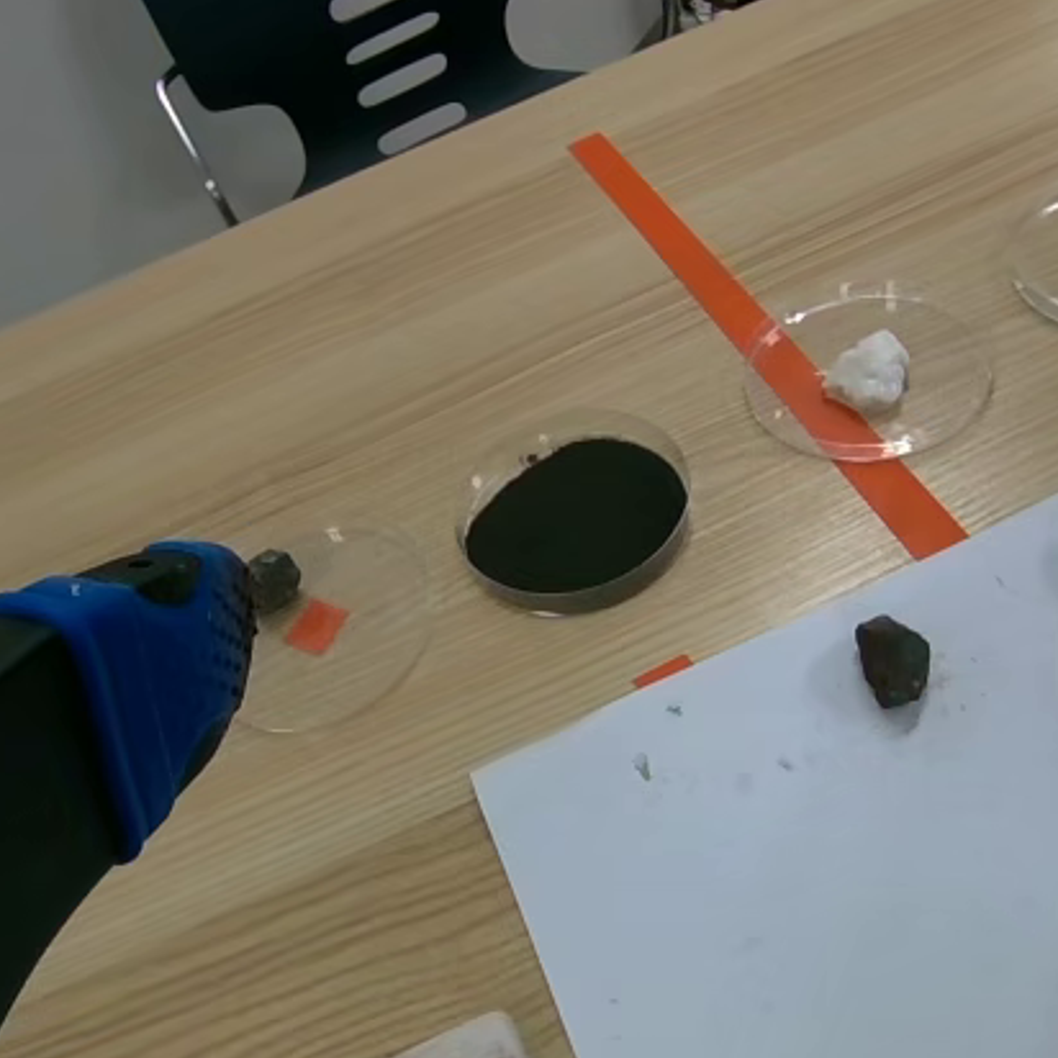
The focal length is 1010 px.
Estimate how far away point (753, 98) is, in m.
0.517
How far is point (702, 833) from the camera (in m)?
0.295
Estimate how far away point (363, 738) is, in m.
0.343
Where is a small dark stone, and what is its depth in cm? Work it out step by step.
Position in the image: (894, 650)
Edge pixels: (888, 618), (903, 704)
Size in pixels = √((903 - 888)² + (704 - 618)²) = 87 px
Physical size ≈ 2.6 cm
Depth = focal length × physical size / size in pixels = 1010 × 2.6 / 87 = 30.2 cm
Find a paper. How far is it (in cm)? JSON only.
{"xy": [856, 946], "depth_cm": 26.7}
